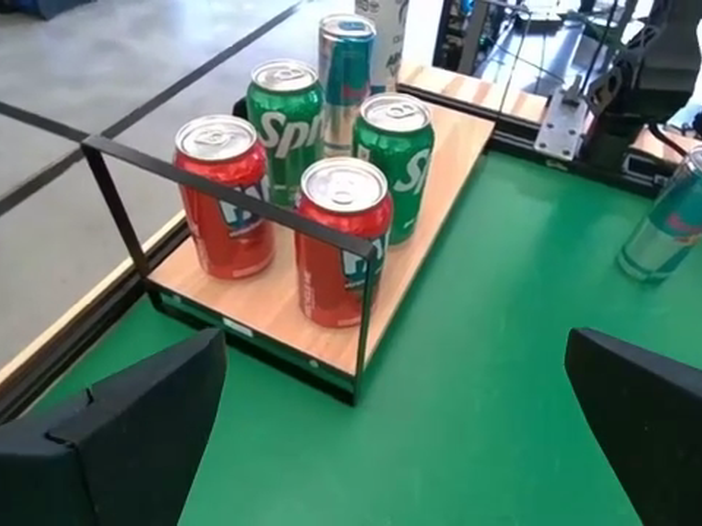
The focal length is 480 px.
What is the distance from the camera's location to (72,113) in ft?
7.50

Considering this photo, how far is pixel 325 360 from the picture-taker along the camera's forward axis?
0.36 m

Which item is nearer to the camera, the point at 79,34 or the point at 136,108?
the point at 136,108

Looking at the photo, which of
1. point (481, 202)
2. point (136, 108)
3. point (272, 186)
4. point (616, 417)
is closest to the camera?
point (616, 417)

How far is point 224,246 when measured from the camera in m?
0.37

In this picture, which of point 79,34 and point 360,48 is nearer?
point 360,48

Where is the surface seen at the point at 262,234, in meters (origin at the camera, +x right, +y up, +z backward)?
(-0.071, 0.023, -0.382)

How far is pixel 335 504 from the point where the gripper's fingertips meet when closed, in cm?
28.0

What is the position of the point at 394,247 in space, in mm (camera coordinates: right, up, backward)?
(40, 14, -441)

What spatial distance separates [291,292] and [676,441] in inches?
13.51

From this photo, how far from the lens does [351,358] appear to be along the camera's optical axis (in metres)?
0.36

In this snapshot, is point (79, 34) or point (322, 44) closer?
point (322, 44)

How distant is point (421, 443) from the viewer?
0.37 m

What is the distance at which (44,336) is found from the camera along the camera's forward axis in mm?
393

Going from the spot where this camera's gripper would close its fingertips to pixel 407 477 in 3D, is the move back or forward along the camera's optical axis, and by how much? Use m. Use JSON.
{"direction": "forward", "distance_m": 0.247}

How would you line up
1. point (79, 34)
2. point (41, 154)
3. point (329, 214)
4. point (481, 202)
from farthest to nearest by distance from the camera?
1. point (79, 34)
2. point (41, 154)
3. point (481, 202)
4. point (329, 214)

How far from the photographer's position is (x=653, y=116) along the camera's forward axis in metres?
0.53

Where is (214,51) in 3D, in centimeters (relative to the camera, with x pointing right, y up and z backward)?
(-82.9, 128.1, -287.4)

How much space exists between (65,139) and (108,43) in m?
1.10

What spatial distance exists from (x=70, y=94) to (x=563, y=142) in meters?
2.58

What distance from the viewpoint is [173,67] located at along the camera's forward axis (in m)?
2.70

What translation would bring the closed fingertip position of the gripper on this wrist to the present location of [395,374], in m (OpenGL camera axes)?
(0.028, -0.078, -0.304)

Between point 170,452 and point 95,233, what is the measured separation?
6.110 feet

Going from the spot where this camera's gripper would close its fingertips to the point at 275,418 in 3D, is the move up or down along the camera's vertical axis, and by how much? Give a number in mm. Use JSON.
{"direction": "down", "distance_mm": 106}

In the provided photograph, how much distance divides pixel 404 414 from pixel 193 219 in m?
0.23

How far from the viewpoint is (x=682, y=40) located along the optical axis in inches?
18.88

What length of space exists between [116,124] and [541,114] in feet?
6.92
